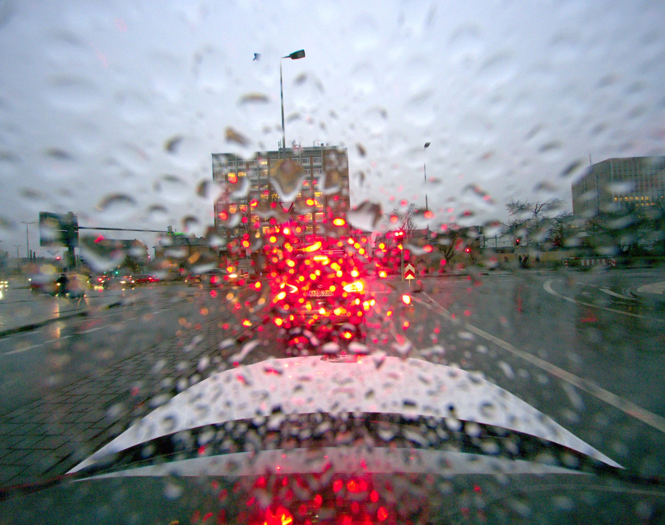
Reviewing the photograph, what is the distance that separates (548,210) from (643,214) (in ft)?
55.7

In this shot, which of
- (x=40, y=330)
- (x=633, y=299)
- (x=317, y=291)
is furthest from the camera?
(x=633, y=299)

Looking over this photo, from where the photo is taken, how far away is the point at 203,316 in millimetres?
7448

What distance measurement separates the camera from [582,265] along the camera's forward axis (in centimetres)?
2206

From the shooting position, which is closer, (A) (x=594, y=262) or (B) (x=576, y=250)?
(A) (x=594, y=262)

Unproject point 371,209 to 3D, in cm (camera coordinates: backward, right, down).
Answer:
(-1566, 215, -320)

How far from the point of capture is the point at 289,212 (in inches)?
502

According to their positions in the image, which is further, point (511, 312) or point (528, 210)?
point (528, 210)

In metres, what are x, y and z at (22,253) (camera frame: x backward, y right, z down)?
(-51.55, -65.09, -1.48)

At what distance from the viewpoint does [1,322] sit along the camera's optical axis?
28.4ft

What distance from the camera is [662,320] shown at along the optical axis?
19.2 feet

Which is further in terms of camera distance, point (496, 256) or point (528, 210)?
point (496, 256)

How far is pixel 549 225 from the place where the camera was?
43.9m

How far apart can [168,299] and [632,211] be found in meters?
91.3

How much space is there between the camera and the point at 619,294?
930 cm

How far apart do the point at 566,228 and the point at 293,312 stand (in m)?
53.8

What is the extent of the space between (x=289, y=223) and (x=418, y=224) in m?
7.84

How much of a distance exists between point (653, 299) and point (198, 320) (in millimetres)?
14183

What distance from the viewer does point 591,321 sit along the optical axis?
5.92 metres

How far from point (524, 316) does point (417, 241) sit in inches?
251

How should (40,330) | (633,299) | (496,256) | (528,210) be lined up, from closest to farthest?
(40,330)
(633,299)
(528,210)
(496,256)

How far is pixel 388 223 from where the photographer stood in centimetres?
1566

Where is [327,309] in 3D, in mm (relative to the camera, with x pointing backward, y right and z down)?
(-4786, -192, 919)
